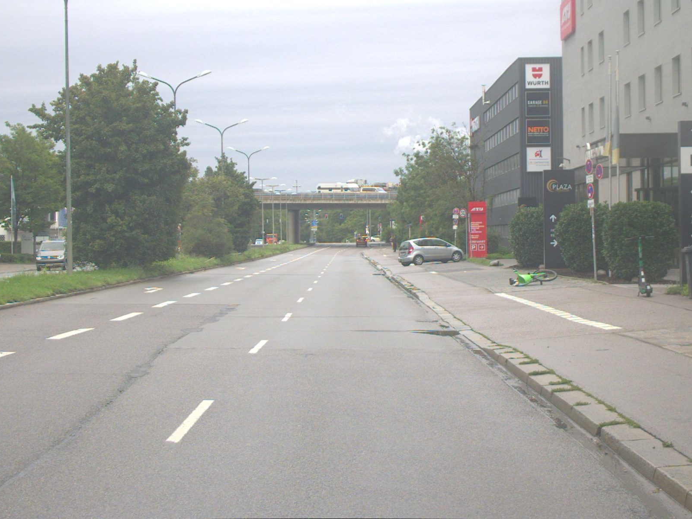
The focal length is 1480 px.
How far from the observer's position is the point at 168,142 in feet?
186

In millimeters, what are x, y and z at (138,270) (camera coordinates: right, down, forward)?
(-7678, 388, 54798)

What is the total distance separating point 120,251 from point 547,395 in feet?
140

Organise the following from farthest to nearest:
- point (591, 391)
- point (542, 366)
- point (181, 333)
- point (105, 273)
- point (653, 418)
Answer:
1. point (105, 273)
2. point (181, 333)
3. point (542, 366)
4. point (591, 391)
5. point (653, 418)

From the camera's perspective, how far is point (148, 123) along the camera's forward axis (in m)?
56.7

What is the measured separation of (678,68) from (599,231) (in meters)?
11.3

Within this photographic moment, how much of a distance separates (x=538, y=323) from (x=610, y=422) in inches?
565

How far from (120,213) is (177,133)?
3907 mm

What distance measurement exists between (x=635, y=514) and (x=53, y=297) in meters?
29.6

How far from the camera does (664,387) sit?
1388 centimetres

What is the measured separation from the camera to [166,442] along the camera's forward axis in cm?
1127

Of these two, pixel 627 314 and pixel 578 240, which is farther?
pixel 578 240

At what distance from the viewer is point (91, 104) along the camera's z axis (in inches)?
2242

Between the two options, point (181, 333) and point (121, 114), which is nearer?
point (181, 333)

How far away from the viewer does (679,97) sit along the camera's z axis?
187 feet

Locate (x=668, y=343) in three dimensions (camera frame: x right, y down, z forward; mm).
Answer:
(4158, 1078, 19177)

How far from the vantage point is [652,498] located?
8.81 metres

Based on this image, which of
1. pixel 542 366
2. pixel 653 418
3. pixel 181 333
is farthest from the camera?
pixel 181 333

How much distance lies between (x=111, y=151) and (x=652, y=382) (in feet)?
144

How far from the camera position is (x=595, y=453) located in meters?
10.8

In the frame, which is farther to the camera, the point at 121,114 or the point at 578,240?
the point at 121,114

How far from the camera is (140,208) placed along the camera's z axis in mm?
56307

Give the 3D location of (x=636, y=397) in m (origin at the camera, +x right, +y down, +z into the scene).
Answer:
(2.56, 1.20, 13.09)
